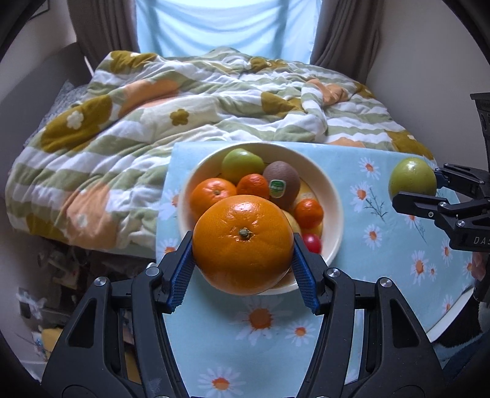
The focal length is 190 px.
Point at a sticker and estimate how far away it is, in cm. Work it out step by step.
Location: (283, 182)
Edges: (277, 179), (277, 198)
Size in the image = 198 − 179 = 19 px
Real size ≈ 2.1 cm
Depth = focal length × real size / size in the image = 190 × 2.1 / 19 = 21.0 cm
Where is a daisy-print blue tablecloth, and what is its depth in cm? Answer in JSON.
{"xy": [385, 255], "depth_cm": 21.3}
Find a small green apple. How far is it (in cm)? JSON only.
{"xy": [242, 164], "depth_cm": 22.2}
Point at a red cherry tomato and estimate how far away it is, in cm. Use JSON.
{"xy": [312, 243], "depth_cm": 18.7}
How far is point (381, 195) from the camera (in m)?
0.272
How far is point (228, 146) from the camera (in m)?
0.257
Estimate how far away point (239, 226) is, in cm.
8.8
